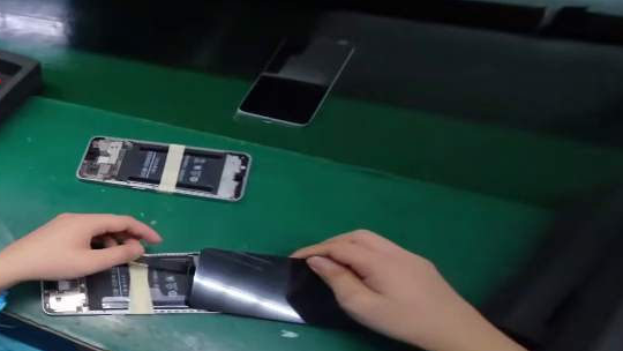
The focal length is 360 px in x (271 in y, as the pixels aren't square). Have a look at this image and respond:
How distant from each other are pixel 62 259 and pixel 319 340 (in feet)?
0.831

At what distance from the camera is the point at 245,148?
49.4cm

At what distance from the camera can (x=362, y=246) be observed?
0.399 metres

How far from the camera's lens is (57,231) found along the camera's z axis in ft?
0.834

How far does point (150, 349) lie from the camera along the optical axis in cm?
30.5

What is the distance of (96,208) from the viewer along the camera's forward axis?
370 mm

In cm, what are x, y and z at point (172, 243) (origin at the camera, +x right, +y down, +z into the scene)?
(-9.2, 7.6, 38.4)

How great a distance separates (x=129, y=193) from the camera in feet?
1.291

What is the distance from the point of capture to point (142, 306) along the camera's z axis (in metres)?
0.319

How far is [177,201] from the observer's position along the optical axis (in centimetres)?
41.1

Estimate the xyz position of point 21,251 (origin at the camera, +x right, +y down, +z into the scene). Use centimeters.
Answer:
(-17.0, 6.0, 23.0)

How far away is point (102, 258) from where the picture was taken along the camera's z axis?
0.263 metres

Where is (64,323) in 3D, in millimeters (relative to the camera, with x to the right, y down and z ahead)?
(-162, 164, 279)
